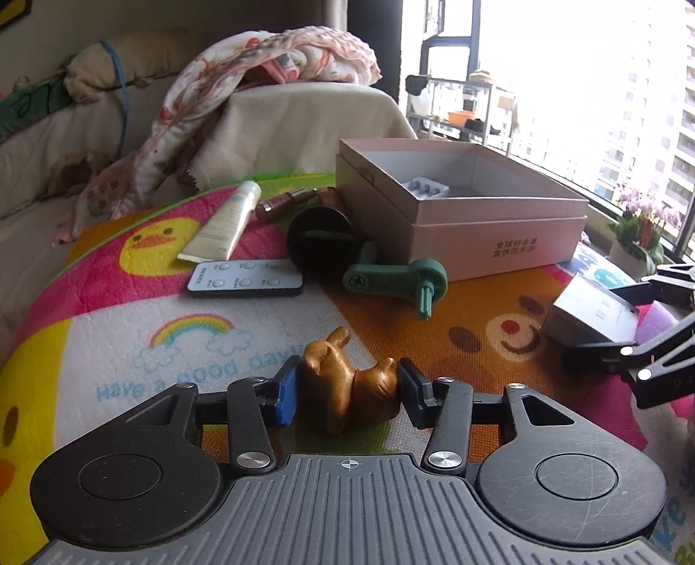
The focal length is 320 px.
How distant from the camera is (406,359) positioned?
0.437 feet

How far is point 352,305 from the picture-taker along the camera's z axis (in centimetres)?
21.3

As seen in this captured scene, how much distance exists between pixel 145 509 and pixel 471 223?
0.22 metres

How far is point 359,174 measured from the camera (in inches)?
11.18

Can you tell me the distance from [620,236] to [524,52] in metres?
1.60

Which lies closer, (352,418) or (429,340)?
(352,418)

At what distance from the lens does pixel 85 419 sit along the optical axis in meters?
0.12

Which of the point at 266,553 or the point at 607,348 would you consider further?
the point at 607,348

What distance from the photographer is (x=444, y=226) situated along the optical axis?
0.20 metres

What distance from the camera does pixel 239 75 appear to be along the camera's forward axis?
37.5cm

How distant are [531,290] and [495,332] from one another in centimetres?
6.9

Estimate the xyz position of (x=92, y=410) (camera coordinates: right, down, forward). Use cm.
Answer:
(-13.8, 6.7, 12.5)

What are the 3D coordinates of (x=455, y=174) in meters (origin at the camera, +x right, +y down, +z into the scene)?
(0.143, -0.148, 0.397)

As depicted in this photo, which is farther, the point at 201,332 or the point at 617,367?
the point at 201,332

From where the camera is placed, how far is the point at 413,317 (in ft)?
0.67

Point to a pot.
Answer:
(642,221)

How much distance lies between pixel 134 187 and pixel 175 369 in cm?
36.7

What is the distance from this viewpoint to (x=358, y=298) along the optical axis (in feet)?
0.72
